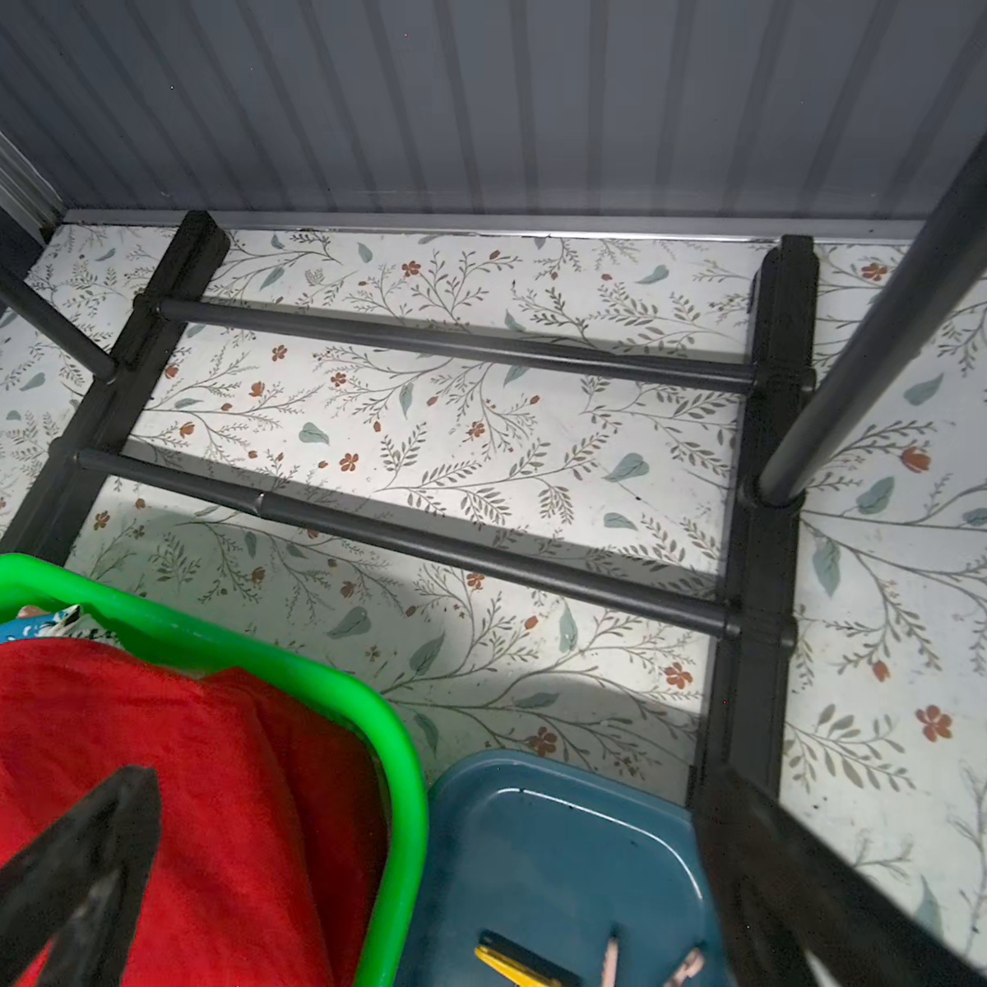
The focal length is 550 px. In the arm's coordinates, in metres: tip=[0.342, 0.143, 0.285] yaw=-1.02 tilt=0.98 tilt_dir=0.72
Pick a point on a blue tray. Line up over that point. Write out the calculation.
Blue tray: at (559, 854)
Spot straight below the gripper: (540, 804)
Offset right in the image ≈ 0.008 m
Offset up in the image ≈ -0.023 m
Image right, in the arm's axes = (cos(yaw), sin(yaw)) = (cos(-1.02), sin(-1.02)) = (0.523, -0.852)
Image up, in the arm's axes = (-sin(yaw), cos(yaw)) = (0.852, 0.523)
Move = offset right × image right + offset up × image up = 0.008 × (0.523, -0.852) + (-0.023) × (0.852, 0.523) = (-0.015, -0.019) m
Target = tip + move = (0.342, 0.143) + (-0.015, -0.019) = (0.327, 0.124) m
Length of the move = √((-0.015)² + (-0.019)²) = 0.024 m
Lined up before the move (within 0.02 m)? 0.024 ≥ 0.02, so no
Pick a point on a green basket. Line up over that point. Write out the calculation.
Green basket: at (0, 584)
Spot straight below the gripper: (540, 804)
Offset right in the image ≈ -0.348 m
Offset up in the image ≈ 0.119 m
Image right, in the arm's axes = (cos(yaw), sin(yaw)) = (cos(-1.02), sin(-1.02)) = (0.523, -0.852)
Image up, in the arm's axes = (-sin(yaw), cos(yaw)) = (0.852, 0.523)
Move = offset right × image right + offset up × image up = -0.348 × (0.523, -0.852) + 0.119 × (0.852, 0.523) = (-0.081, 0.359) m
Target = tip + move = (0.342, 0.143) + (-0.081, 0.359) = (0.261, 0.502) m
Length of the move = √((-0.081)² + 0.359²) = 0.368 m
Lined up before the move (within 0.02 m)? 0.368 ≥ 0.02, so no
